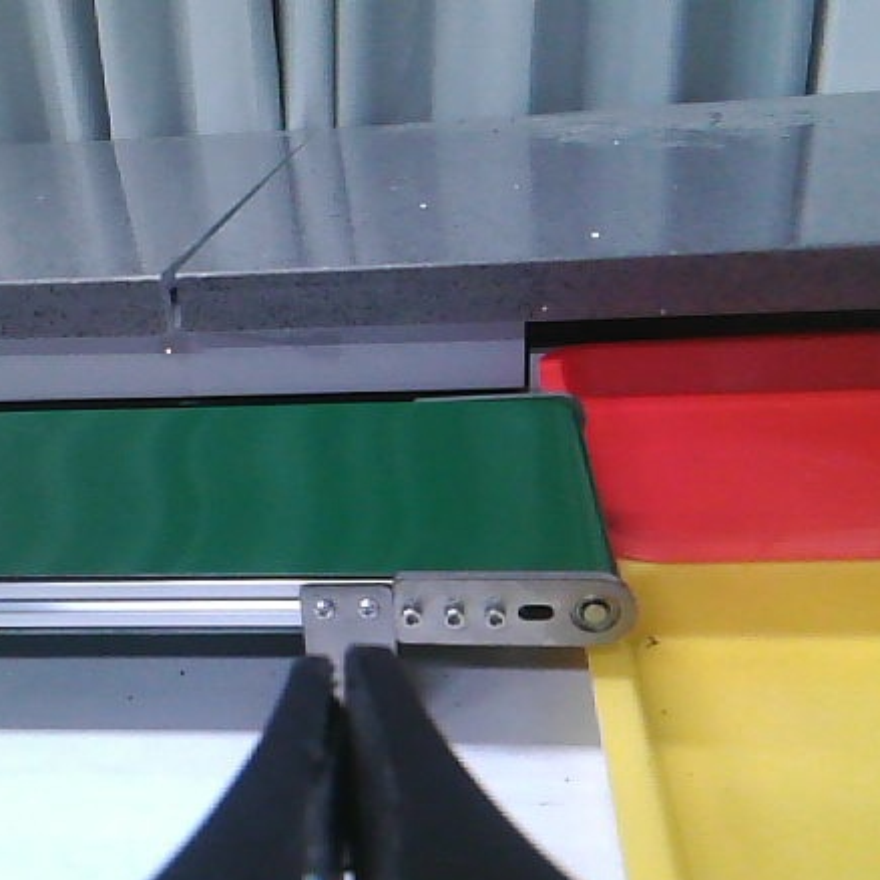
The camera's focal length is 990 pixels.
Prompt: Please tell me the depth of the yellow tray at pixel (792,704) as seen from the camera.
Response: 36.5 cm.

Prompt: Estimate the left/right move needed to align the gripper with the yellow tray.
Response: About 16.3 cm to the right, I think.

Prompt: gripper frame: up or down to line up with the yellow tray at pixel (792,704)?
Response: It's down.

